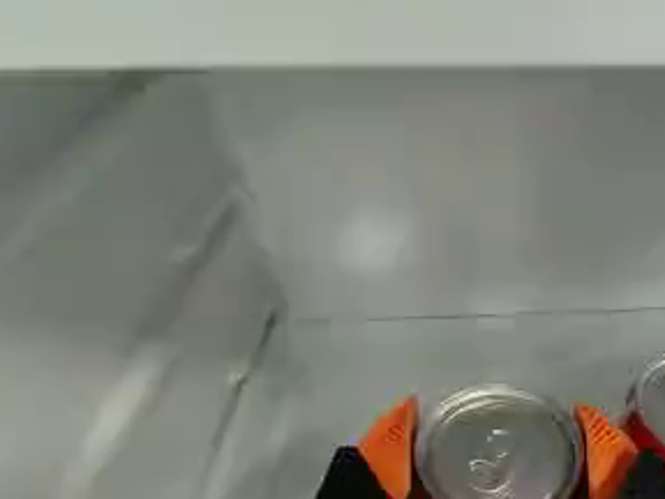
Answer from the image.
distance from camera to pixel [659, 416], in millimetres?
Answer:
Approximately 156 mm
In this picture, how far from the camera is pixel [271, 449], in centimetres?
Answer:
Approximately 37.1 cm
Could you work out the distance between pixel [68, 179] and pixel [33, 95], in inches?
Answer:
Approximately 1.1 in
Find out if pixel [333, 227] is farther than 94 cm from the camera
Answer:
No
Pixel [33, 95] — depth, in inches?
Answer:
Approximately 8.6 in
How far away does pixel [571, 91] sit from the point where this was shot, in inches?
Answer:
Approximately 11.9 in
